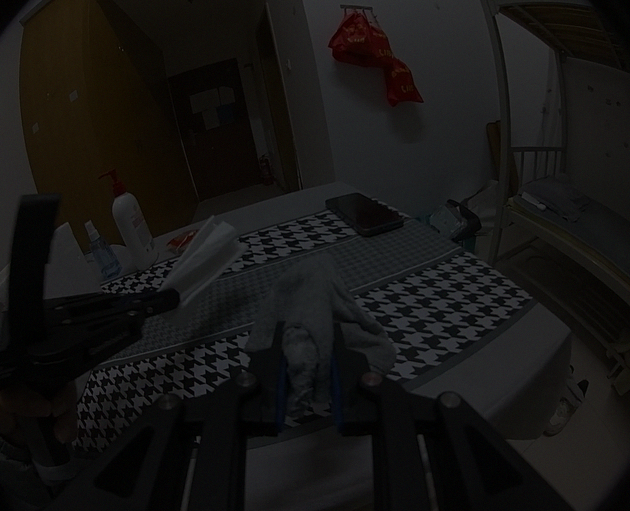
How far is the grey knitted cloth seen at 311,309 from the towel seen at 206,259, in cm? 16.5
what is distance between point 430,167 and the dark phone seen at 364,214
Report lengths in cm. 141.4
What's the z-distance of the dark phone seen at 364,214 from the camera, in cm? 42.0
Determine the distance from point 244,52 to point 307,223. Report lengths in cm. 384.6
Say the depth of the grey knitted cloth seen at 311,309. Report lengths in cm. 10.6
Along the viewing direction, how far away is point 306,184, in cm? 206.5
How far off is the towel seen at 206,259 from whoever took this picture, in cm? 23.3
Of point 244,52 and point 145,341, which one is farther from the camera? point 244,52
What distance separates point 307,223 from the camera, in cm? 45.5
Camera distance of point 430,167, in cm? 154.1
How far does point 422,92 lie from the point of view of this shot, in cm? 127.7
